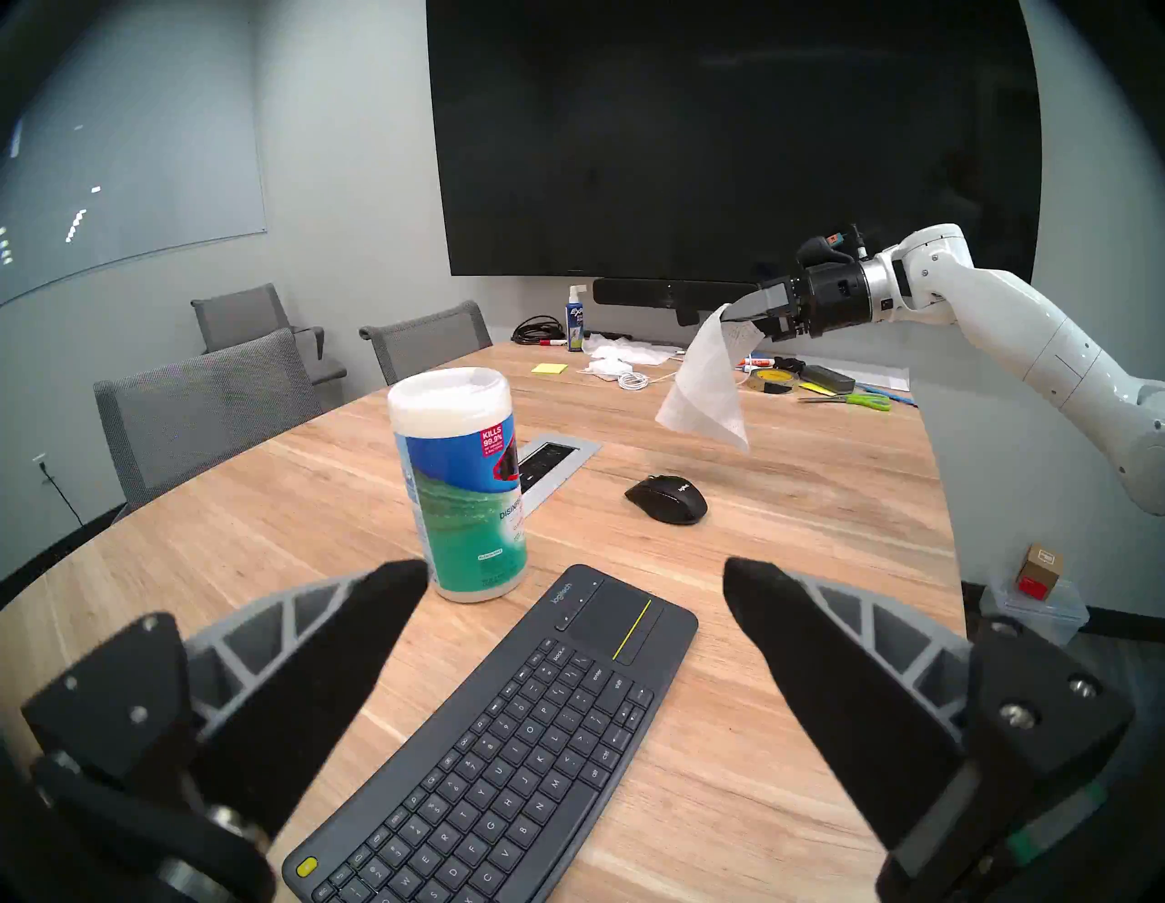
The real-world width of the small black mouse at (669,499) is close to 8cm.
